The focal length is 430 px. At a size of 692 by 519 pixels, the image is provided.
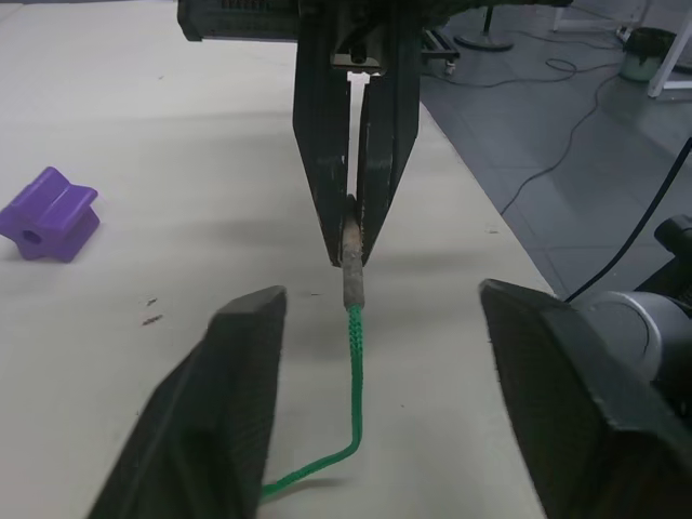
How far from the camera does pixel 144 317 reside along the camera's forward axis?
167 millimetres

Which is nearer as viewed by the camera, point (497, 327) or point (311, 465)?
point (497, 327)

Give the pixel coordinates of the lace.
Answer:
[354, 336]

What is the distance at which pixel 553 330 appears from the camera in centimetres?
6.8

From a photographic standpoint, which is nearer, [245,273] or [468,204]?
[245,273]

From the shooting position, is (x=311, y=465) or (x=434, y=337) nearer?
(x=311, y=465)

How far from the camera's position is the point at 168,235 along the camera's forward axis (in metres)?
0.20

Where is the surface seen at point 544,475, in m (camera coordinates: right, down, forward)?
(0.032, 0.035, 0.068)

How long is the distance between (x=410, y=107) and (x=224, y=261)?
0.11 metres

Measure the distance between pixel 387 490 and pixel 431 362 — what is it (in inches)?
1.83

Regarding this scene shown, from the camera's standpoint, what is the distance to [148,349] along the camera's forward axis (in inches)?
6.11

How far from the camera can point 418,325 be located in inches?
6.45

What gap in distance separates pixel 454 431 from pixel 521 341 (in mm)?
69

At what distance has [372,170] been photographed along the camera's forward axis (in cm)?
11.6

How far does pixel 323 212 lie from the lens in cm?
11.7

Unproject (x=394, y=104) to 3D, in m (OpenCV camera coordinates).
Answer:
(0.014, -0.044, 0.121)

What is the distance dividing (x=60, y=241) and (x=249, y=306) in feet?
0.48

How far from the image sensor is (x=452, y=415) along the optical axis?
137 millimetres
